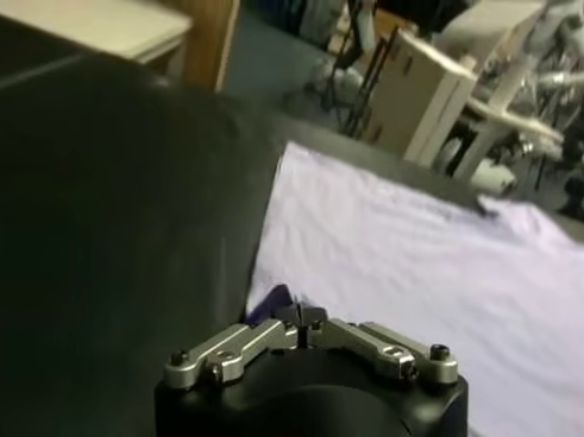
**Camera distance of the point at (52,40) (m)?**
0.596

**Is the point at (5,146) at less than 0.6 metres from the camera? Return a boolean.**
true

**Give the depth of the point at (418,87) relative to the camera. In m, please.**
1.451

